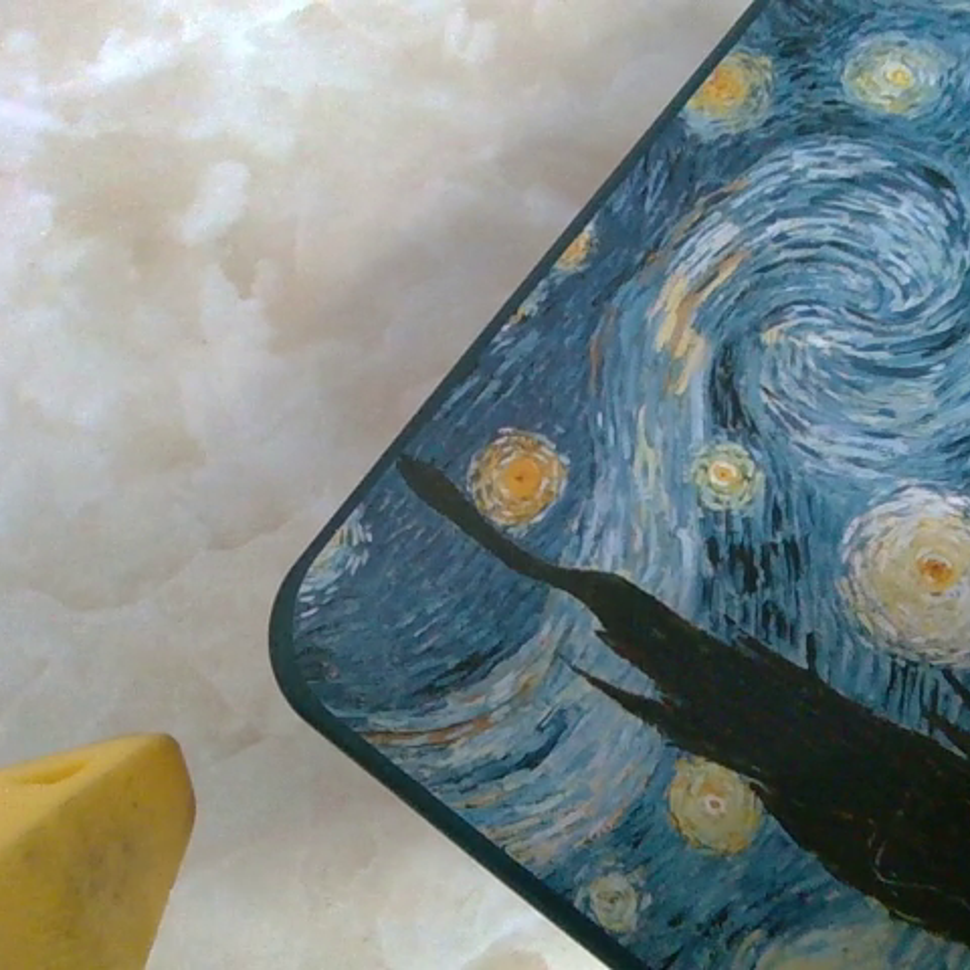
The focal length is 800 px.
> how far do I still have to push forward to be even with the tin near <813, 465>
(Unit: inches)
1.0 in
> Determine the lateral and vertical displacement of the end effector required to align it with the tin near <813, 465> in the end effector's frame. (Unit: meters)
0.030 m right / 0.029 m up
